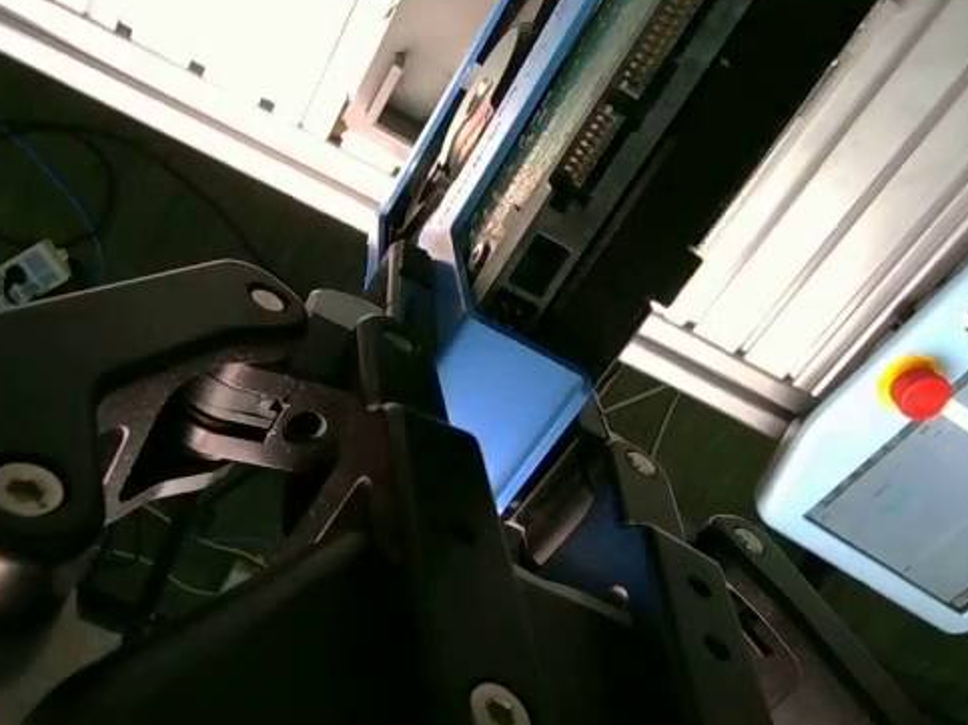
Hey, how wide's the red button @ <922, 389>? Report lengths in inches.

1.1

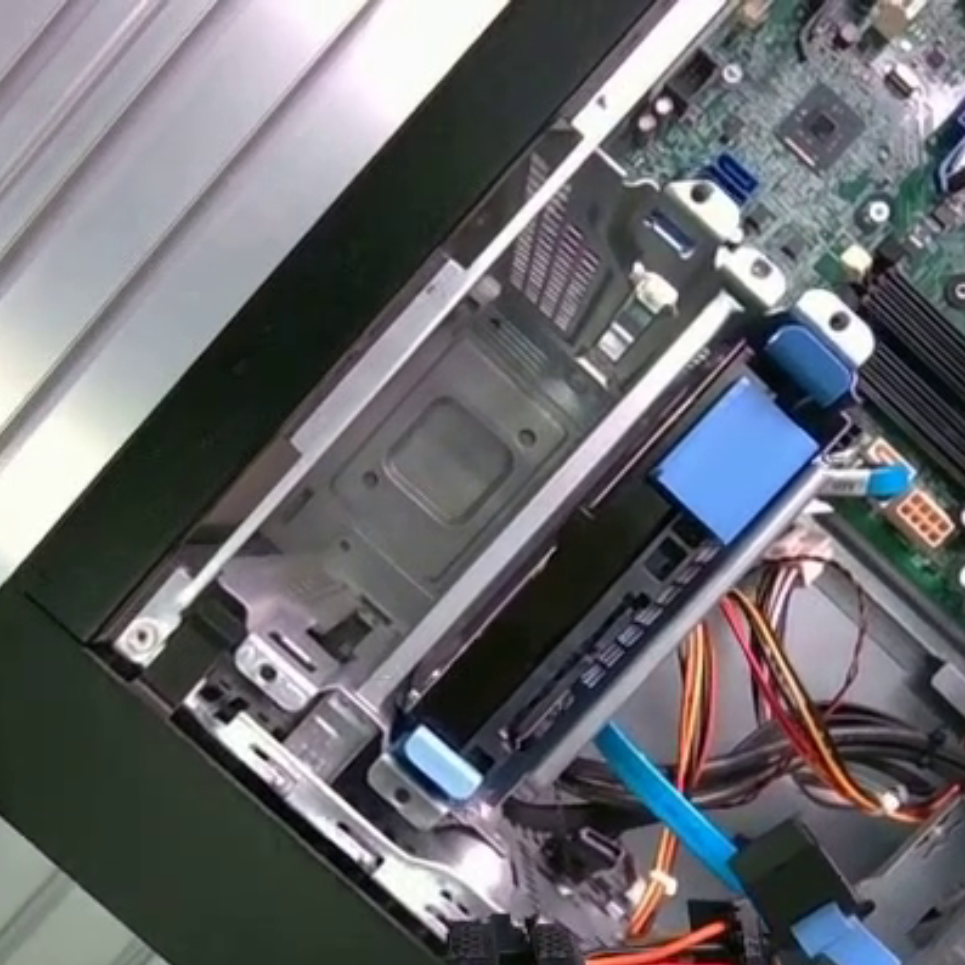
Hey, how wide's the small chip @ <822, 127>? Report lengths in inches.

0.9

